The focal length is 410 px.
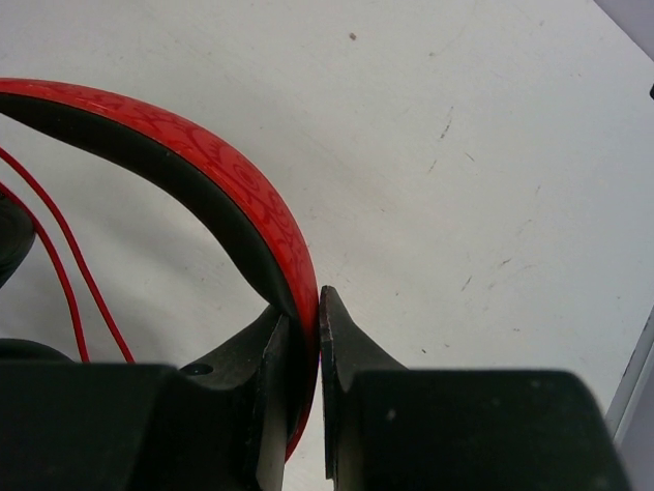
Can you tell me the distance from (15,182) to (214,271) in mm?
142

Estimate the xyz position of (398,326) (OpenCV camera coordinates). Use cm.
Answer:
(5.8, 6.5, 32.6)

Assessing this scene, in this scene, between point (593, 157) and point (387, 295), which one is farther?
point (593, 157)

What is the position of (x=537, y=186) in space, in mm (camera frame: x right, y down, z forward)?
(195, -54, 374)

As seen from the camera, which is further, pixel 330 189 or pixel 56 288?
pixel 330 189

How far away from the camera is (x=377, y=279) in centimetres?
32.5

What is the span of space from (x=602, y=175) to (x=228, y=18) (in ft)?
1.224

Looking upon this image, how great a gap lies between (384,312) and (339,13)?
0.250m

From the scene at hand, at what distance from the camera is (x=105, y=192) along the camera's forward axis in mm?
280

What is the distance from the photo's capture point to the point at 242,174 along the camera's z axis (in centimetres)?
10.7

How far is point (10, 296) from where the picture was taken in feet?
0.851

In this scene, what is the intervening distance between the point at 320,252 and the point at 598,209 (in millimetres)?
282

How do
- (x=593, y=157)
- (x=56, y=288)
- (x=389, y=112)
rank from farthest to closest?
(x=593, y=157)
(x=389, y=112)
(x=56, y=288)

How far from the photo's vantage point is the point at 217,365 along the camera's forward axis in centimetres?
7.9

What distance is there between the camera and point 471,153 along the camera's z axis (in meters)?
0.359

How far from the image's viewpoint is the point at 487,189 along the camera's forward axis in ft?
1.181

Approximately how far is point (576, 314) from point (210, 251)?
331mm

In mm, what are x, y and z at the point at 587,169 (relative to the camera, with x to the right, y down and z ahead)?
(253, -74, 391)

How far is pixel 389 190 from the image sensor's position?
335 mm

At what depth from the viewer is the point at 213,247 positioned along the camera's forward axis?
0.968 ft

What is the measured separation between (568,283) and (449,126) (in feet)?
0.598

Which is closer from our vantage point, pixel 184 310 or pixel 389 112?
pixel 184 310

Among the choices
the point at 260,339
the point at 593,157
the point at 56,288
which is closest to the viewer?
the point at 260,339
